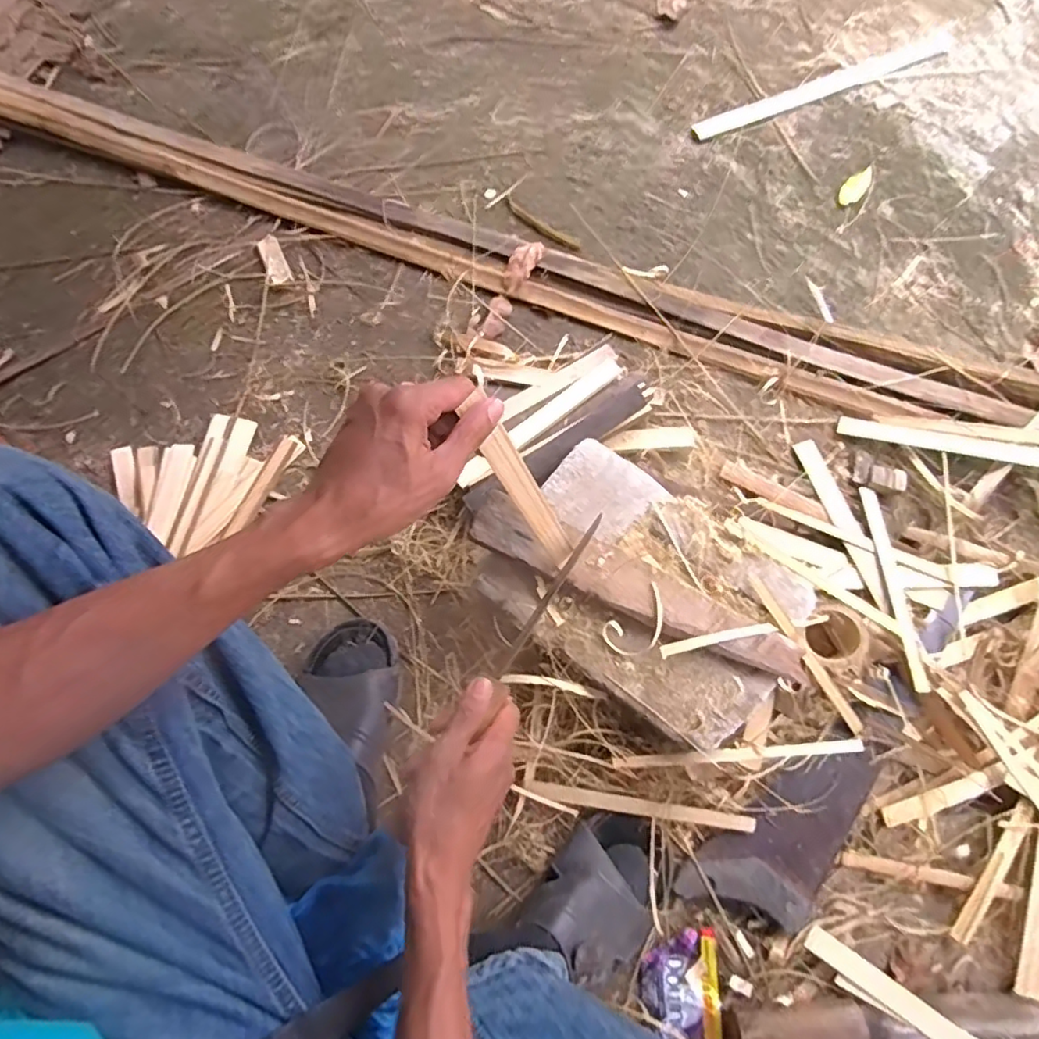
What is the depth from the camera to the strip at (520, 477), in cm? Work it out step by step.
Opposite edges: (466, 398), (563, 563)
Real span across the view ~ 14.7 cm
Span in pixels = sqrt((563 - 466)**2 + (563 - 398)**2) = 191 px
Focal length ~ 600 px
Depth = focal length * real span / span in pixels = 600 * 14.7 / 191 = 46.2 cm
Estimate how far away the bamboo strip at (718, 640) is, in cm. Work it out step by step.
Opposite edges: (659, 653), (774, 625)
Real span across the view ~ 10.7 cm
Span in pixels = sqrt((774 - 659)**2 + (653 - 625)**2) = 118 px
Depth = focal length * real span / span in pixels = 600 * 10.7 / 118 = 54.4 cm
